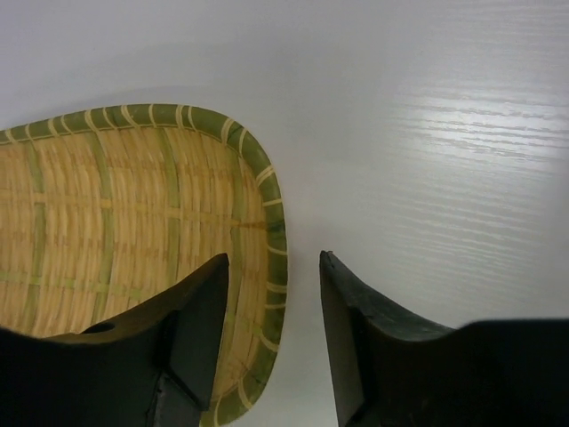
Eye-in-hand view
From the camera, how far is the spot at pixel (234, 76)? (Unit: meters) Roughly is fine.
0.20 meters

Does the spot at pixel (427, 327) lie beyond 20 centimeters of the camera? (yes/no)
No

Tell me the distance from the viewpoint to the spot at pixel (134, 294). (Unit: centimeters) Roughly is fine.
21 centimeters

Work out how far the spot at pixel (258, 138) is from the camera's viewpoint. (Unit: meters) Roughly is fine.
0.19 meters

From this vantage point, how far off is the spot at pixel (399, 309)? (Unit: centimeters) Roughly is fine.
9 centimeters

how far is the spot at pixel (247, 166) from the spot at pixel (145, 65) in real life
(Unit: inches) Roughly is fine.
4 inches

